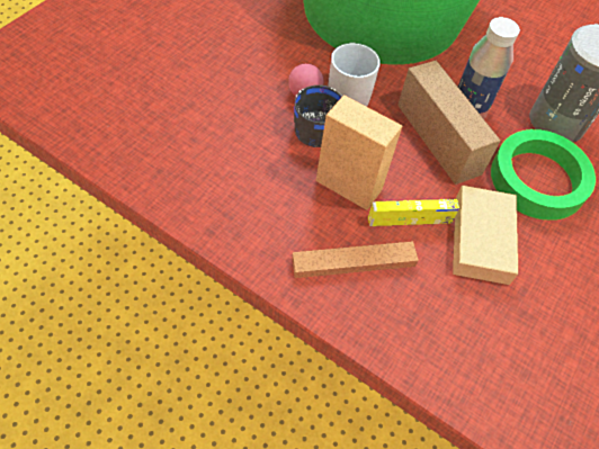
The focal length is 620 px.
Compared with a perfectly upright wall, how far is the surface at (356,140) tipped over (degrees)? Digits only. 0
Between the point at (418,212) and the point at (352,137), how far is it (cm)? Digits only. 10.6
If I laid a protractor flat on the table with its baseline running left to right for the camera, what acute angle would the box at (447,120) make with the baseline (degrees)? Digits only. 65
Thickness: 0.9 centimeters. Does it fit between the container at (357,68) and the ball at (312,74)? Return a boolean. false
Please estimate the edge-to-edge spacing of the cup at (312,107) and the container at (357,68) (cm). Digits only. 0.8
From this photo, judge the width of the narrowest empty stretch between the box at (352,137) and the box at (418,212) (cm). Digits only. 0.9
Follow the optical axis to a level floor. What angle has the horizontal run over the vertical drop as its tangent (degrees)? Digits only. 33
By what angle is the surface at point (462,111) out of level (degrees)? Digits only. 0
